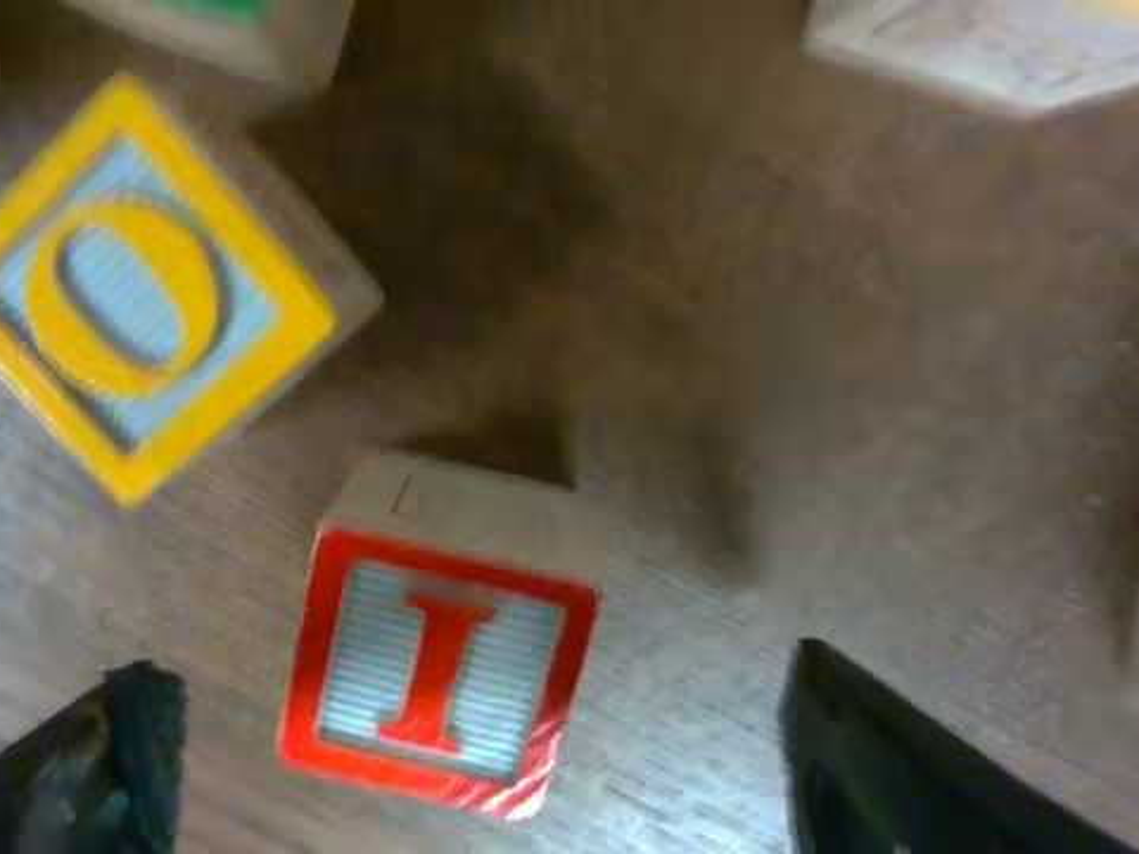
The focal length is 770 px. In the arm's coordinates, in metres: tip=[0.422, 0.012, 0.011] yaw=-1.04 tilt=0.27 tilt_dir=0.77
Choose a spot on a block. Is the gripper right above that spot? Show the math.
Block: at (153, 285)
Spot straight below the gripper: (449, 701)
Offset right in the image ≈ -0.028 m
Offset up in the image ≈ 0.050 m
Image right, in the arm's axes = (cos(yaw), sin(yaw)) = (cos(-1.04), sin(-1.04)) = (0.506, -0.862)
Image up, in the arm's axes = (-sin(yaw), cos(yaw)) = (0.862, 0.506)
Move = offset right × image right + offset up × image up = -0.028 × (0.506, -0.862) + 0.050 × (0.862, 0.506) = (0.029, 0.049) m
New position = tip + move = (0.422, 0.012) + (0.029, 0.049) = (0.451, 0.061) m
Length of the move = √(0.029² + 0.049²) = 0.057 m
Lined up (within 0.02 m)? 0.057 ≥ 0.02, so no
